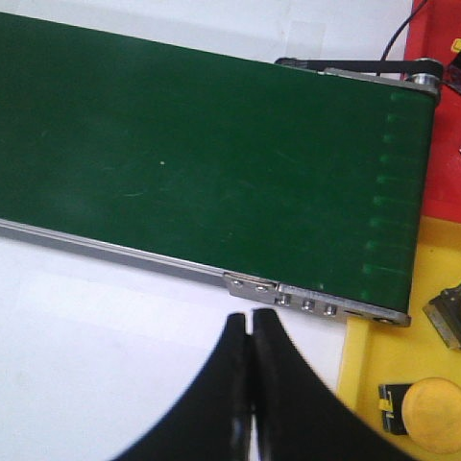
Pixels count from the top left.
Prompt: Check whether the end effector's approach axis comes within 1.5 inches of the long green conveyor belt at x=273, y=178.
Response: Yes.

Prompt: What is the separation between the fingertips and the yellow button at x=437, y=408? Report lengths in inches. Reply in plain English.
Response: Estimated at 7.2 inches.

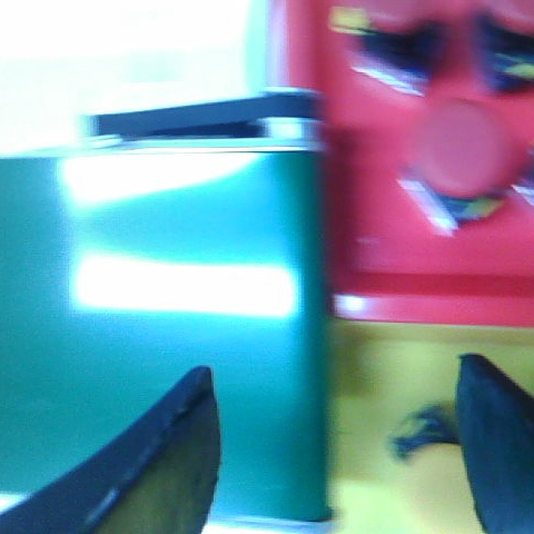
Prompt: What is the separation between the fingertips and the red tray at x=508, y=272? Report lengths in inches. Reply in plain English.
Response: Estimated at 7.2 inches.

